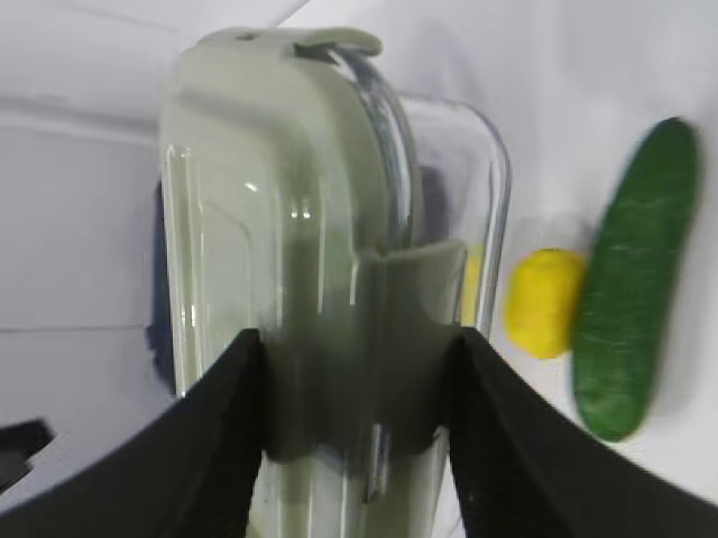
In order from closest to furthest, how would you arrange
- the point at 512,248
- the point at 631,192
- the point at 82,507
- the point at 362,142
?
the point at 82,507, the point at 362,142, the point at 631,192, the point at 512,248

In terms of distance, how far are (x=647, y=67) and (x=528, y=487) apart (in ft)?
1.03

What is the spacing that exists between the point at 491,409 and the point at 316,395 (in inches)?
1.16

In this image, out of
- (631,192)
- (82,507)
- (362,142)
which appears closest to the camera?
(82,507)

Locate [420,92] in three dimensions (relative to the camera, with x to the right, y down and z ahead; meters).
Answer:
(0.050, -0.133, 0.470)

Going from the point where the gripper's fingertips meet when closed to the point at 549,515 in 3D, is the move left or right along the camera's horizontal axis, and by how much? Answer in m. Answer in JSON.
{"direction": "right", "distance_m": 0.022}

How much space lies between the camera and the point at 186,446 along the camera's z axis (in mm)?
74

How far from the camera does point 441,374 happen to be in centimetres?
10.0

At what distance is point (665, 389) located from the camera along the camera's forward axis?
0.30m

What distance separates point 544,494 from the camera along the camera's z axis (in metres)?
0.06

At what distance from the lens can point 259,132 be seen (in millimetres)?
96

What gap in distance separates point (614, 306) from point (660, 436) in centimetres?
8.1

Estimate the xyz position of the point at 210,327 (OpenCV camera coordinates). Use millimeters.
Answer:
(-37, 19, 133)

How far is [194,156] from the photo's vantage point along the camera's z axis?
12.2 cm

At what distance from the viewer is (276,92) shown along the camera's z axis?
0.10 meters

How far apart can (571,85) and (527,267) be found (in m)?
0.12

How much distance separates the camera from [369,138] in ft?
0.28

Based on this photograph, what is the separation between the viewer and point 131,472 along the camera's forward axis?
0.07m

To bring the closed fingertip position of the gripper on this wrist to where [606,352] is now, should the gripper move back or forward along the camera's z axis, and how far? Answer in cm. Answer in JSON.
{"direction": "forward", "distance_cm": 16.5}

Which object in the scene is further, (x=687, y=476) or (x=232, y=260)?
(x=687, y=476)

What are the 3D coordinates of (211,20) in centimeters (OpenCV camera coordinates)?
(-20.2, -30.7, 74.6)

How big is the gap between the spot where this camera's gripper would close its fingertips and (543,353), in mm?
234

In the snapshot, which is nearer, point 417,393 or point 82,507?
point 82,507

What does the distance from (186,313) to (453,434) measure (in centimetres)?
7.6

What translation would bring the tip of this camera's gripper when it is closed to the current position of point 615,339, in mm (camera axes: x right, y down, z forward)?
(131, 21, 162)

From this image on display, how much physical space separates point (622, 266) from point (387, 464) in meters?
0.23

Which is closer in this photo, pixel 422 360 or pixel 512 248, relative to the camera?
pixel 422 360
